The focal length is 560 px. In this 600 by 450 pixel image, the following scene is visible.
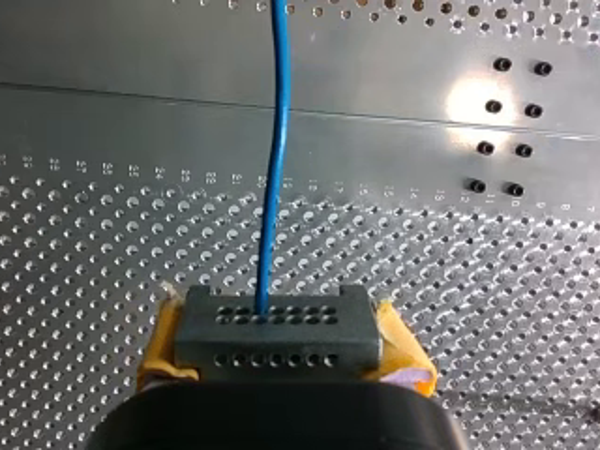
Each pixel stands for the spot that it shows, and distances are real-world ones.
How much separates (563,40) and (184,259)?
32.7cm

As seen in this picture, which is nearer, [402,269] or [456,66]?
[456,66]

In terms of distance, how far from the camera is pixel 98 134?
0.42 metres

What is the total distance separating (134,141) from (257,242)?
0.12m

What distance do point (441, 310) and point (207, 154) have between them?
233 mm

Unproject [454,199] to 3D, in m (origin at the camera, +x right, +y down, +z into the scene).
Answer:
(0.121, -0.020, 0.454)

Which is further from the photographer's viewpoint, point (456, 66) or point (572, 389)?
point (572, 389)

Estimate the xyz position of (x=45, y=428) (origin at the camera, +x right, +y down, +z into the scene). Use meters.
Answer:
(-0.227, 0.182, 0.490)

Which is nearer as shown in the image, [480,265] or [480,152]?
[480,152]

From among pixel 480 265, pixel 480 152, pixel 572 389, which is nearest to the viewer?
pixel 480 152

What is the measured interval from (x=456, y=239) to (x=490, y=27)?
15.9 cm

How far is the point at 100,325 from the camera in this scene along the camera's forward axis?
0.47 m

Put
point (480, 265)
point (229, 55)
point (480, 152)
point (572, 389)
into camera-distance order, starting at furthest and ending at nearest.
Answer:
1. point (572, 389)
2. point (480, 265)
3. point (480, 152)
4. point (229, 55)

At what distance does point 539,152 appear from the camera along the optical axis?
1.466ft

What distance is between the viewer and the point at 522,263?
1.549 feet

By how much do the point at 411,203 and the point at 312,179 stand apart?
81 millimetres

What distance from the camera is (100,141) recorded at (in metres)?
0.42

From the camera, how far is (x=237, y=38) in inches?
16.12

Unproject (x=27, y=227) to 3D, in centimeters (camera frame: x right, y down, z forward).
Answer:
(-21.7, 0.2, 43.8)

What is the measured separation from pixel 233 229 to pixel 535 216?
24.0 cm

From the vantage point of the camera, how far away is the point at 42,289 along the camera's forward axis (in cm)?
45.3

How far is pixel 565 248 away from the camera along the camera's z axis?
0.47 meters

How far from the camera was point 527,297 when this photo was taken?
0.48 meters
